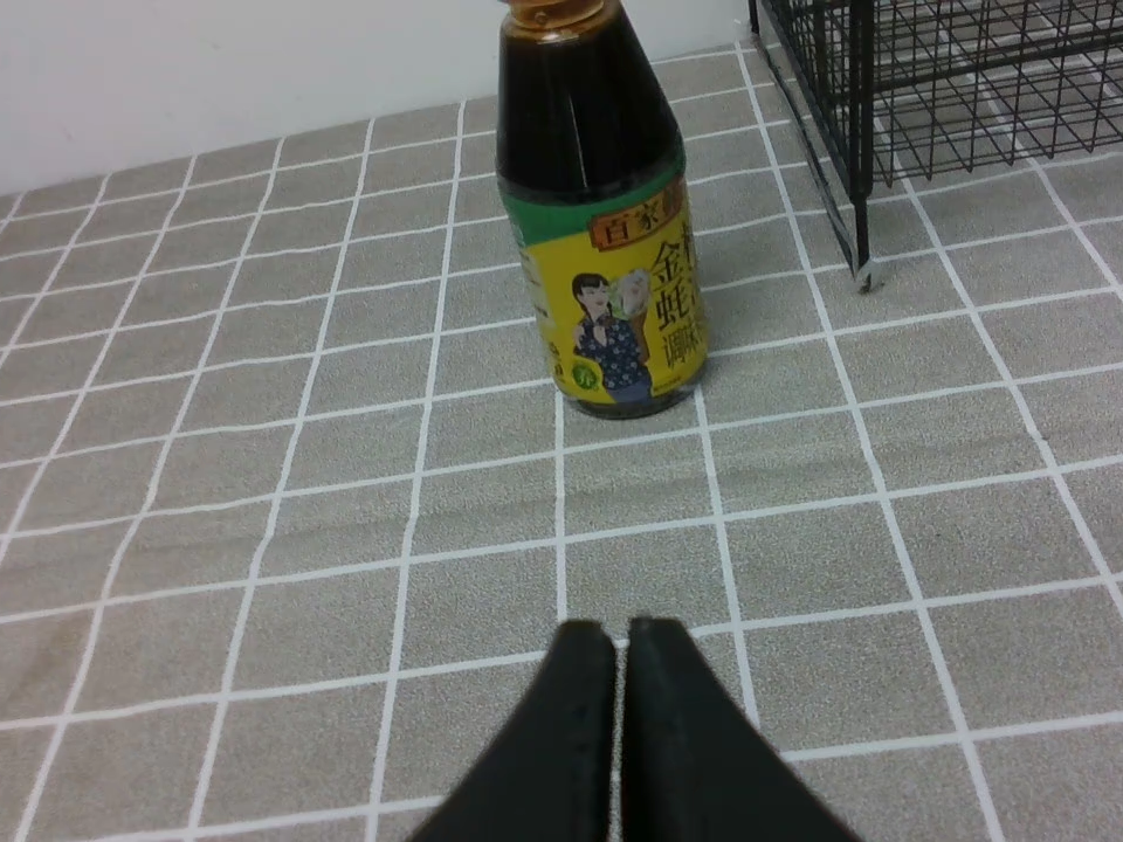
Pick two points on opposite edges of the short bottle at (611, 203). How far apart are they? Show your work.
Physical span ~ 5.3 cm
Edges: (508, 216), (688, 195)
Span in the image = sqrt((688 - 508)**2 + (216 - 195)**2) = 181 px
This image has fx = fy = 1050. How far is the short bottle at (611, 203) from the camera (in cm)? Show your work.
Distance from the camera = focal length * physical span / span in the image = 1050 * 5.3 / 181 = 30.7 cm
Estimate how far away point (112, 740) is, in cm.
28.9
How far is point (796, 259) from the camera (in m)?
0.40
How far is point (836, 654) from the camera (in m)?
0.27
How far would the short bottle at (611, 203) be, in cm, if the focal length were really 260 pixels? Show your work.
Distance from the camera = focal length * physical span / span in the image = 260 * 5.3 / 181 = 7.6 cm
